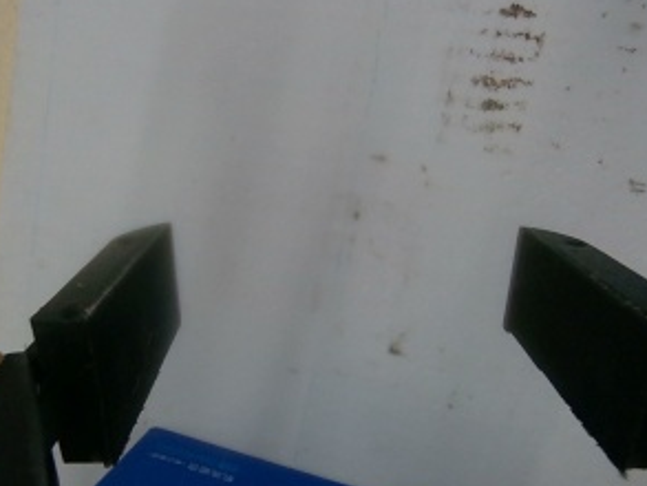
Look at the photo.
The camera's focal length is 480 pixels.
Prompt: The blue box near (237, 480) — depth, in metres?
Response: 0.253 m

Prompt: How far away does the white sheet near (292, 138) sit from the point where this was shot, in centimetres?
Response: 25.3 cm

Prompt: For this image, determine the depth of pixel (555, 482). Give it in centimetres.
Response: 26.3 cm

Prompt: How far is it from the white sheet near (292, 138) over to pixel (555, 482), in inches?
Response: 9.1 in

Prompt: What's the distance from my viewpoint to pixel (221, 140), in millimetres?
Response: 257 mm

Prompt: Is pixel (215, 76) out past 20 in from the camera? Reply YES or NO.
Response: NO

